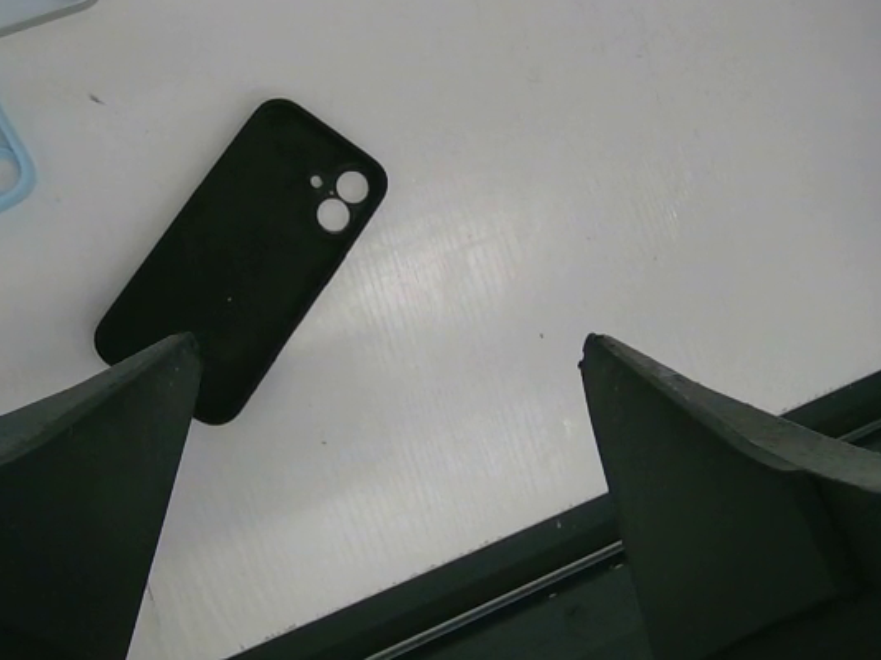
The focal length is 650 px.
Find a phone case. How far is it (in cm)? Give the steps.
Location: (244, 259)
Opposite edges: (176, 216), (309, 306)
Span in the image = √((309 - 176)² + (306 - 216)²) = 161 px
Physical span ≈ 7.5 cm
Distance = focal length · physical span / span in the image = 650 · 7.5 / 161 = 30.3 cm
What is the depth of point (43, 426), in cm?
9.1
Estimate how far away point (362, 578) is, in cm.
31.8
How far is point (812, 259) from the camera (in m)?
0.388
